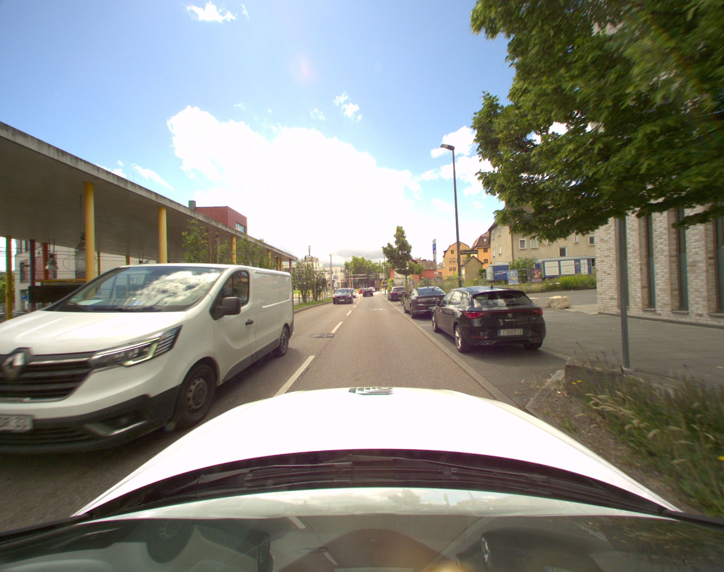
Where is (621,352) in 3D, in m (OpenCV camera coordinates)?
(4.98, 1.31, 5.29)

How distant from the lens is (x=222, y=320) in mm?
3563

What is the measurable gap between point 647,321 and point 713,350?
3951 millimetres

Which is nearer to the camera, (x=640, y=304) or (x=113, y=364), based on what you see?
(x=113, y=364)

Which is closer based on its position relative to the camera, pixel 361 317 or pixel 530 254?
pixel 361 317

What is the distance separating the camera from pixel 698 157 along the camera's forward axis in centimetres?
201

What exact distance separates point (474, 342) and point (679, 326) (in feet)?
21.6

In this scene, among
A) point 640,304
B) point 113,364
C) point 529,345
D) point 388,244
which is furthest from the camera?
point 388,244

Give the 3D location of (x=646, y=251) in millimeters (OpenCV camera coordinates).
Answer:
(9205, -1065, 8935)

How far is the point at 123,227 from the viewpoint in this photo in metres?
14.8

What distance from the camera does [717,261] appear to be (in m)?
7.11

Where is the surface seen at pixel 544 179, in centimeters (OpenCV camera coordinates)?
(166, -97, 254)

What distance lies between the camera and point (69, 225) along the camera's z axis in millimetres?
14119

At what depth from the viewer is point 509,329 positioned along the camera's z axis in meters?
5.41

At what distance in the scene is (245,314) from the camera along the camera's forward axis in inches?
166

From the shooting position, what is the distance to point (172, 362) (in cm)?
284

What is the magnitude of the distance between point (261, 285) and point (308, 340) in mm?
3444

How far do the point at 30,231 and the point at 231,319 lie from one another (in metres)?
20.6

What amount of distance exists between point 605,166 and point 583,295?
20.4 meters

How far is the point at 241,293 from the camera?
4868 mm

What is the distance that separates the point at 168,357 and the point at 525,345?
654 centimetres

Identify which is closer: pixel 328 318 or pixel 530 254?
pixel 328 318

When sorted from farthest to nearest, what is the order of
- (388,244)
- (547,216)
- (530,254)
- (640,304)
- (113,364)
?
(530,254) > (388,244) > (640,304) > (547,216) > (113,364)
